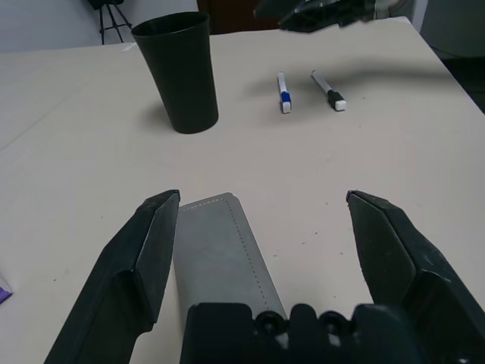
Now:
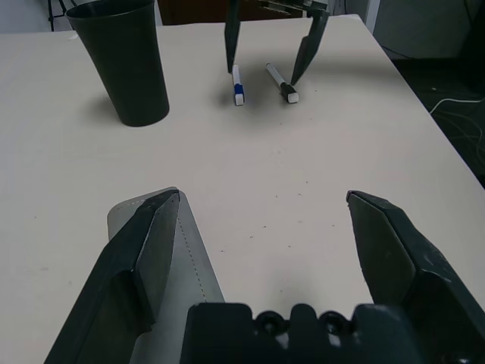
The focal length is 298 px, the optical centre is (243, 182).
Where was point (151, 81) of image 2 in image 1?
[204, 91]
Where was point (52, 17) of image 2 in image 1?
[103, 30]
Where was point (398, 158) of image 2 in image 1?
[454, 167]
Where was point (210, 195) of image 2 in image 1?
[261, 201]
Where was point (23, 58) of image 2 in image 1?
[84, 70]
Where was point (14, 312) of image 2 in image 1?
hidden
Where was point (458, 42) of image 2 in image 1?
out of view
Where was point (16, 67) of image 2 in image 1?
[78, 79]
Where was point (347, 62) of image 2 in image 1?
[396, 67]
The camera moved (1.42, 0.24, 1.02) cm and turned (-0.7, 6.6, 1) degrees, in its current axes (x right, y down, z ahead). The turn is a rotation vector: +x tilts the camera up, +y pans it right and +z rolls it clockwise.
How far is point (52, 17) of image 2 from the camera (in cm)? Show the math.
In image 1: (103, 30)
Lens distortion: small
Without the rotation = (103, 30) rotated by (0.7, -6.6, -1) degrees = (54, 18)
Disparity in x = 54 - 52 = 2 px, too small to triangulate
Depth ~ 186.0 cm
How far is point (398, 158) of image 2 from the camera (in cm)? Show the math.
In image 1: (454, 167)
Lens distortion: small
Without the rotation = (454, 167) rotated by (0.7, -6.6, -1) degrees = (406, 161)
Disparity in x = 406 - 398 = 8 px, too small to triangulate
Depth ~ 26.1 cm
